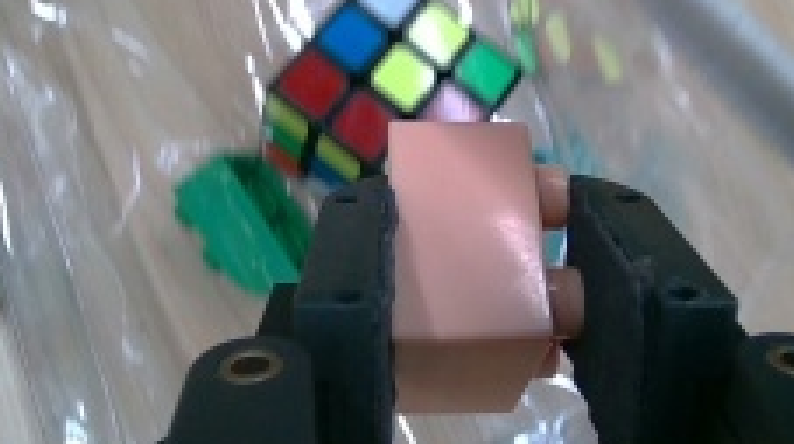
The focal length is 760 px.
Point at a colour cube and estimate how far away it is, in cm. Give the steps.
Location: (397, 64)
Edge pixels: (316, 176), (452, 16)
Apparent span = √((452 - 316)² + (176 - 16)²) = 210 px
Real span ≈ 6.3 cm
Depth = focal length × real span / apparent span = 760 × 6.3 / 210 = 22.8 cm
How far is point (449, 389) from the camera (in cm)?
10.4
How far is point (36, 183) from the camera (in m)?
0.245
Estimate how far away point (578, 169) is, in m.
0.288
